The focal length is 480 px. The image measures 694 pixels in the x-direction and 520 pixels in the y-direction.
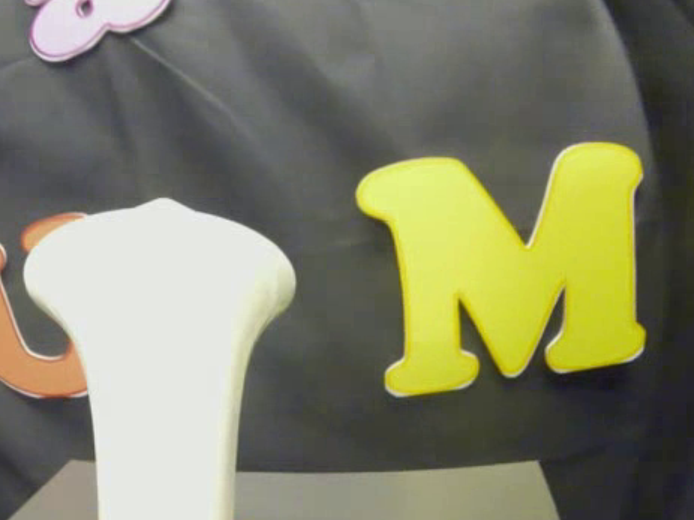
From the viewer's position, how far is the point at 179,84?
549 millimetres

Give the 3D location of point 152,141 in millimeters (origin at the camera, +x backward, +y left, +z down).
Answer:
(-565, 233, -181)

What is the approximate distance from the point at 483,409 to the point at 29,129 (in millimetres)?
745

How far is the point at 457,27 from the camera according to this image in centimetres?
52.3

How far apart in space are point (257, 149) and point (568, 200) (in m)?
0.382

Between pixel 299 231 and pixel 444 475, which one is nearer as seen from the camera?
pixel 444 475

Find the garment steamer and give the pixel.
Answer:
[161,420]

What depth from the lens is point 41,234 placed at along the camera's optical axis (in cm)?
57.9

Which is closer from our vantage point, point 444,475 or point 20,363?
point 444,475

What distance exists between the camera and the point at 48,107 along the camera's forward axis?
543 mm

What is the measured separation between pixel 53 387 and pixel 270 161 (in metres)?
0.506

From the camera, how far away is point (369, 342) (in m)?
0.585

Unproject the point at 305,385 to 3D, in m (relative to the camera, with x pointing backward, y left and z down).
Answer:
(-0.598, 0.050, 0.183)

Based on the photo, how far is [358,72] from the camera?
0.541 m

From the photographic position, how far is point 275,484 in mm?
400

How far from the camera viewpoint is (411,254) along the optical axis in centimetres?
55.0

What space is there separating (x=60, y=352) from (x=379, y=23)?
69.1cm
